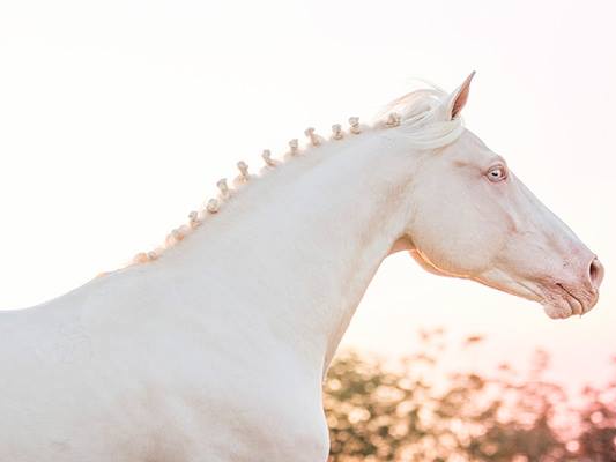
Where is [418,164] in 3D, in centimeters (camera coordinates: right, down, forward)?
(48, -29, 561)

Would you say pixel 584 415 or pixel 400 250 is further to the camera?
pixel 584 415

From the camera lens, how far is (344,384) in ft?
94.6

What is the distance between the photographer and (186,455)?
184 inches

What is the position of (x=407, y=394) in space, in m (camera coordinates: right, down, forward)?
(2.16, 3.56, 28.31)

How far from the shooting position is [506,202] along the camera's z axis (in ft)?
18.9

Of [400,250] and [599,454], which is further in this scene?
[599,454]

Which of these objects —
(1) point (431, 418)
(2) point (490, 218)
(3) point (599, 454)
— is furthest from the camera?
(1) point (431, 418)

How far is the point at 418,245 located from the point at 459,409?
20.3 meters

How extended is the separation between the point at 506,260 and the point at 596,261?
483 mm

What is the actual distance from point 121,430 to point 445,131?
202cm

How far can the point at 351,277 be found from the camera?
17.8 ft

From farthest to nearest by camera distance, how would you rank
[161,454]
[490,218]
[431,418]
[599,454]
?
[431,418]
[599,454]
[490,218]
[161,454]

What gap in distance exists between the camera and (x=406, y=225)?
18.3 feet

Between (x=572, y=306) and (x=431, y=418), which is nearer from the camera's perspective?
(x=572, y=306)

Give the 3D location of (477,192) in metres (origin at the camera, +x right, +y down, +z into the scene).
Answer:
(0.74, -0.17, 5.67)

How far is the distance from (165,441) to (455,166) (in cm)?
186

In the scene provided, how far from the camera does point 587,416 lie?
72.1ft

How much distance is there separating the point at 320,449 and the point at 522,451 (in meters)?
19.3

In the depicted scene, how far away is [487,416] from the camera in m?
24.2

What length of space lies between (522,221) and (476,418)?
64.0 ft

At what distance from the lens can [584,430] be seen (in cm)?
2184

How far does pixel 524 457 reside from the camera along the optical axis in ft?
76.7
